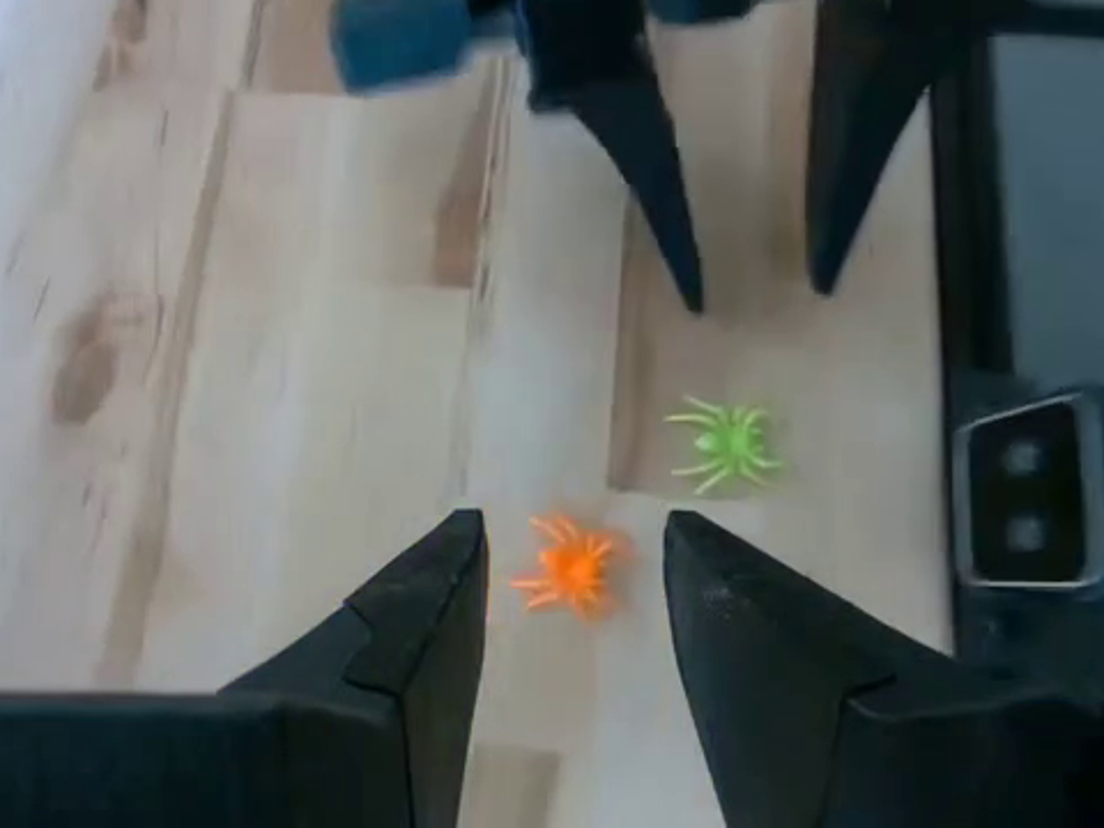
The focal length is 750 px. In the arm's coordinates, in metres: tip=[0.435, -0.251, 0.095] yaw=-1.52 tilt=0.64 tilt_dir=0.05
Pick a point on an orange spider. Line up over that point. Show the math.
Orange spider: pixel (569, 583)
Where the gripper would land: (554, 595)
Offset right in the picture ≈ 0.004 m
Offset up in the picture ≈ 0.003 m
Picture right, in the arm's axes = (cos(yaw), sin(yaw)) = (cos(-1.52), sin(-1.52)) = (0.051, -0.999)
Picture up, in the arm's axes = (-sin(yaw), cos(yaw)) = (0.999, 0.051)
Move = offset right × picture right + offset up × picture up = 0.004 × (0.051, -0.999) + 0.003 × (0.999, 0.051) = (0.003, -0.004) m
Target = tip + move = (0.435, -0.251) + (0.003, -0.004) = (0.438, -0.255) m
Distance to move = √(0.003² + (-0.004)²) = 0.005 m
Already lined up (within 0.02 m)? 0.005 < 0.02, so yes
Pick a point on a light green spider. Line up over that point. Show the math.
Light green spider: pixel (732, 433)
Where the gripper would land: (554, 595)
Offset right in the picture ≈ 0.051 m
Offset up in the picture ≈ 0.044 m
Picture right, in the arm's axes = (cos(yaw), sin(yaw)) = (cos(-1.52), sin(-1.52)) = (0.051, -0.999)
Picture up, in the arm's axes = (-sin(yaw), cos(yaw)) = (0.999, 0.051)
Move = offset right × picture right + offset up × picture up = 0.051 × (0.051, -0.999) + 0.044 × (0.999, 0.051) = (0.047, -0.049) m
Target = tip + move = (0.435, -0.251) + (0.047, -0.049) = (0.482, -0.300) m
Distance to move = √(0.047² + (-0.049)²) = 0.068 m
Already lined up (within 0.02 m)? 0.068 ≥ 0.02, so no
